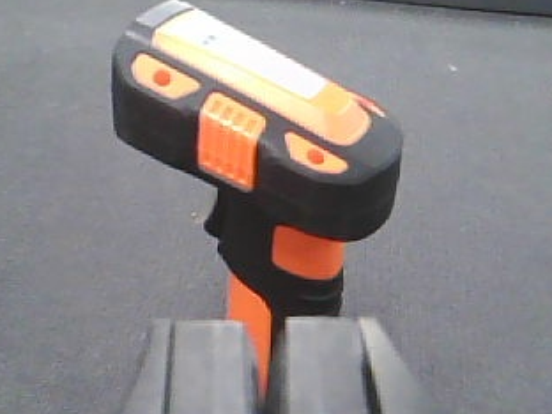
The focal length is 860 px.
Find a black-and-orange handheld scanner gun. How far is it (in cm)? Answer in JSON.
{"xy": [299, 154], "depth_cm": 28.3}
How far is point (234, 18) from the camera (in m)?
0.881
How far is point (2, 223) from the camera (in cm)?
52.9
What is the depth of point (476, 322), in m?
0.468
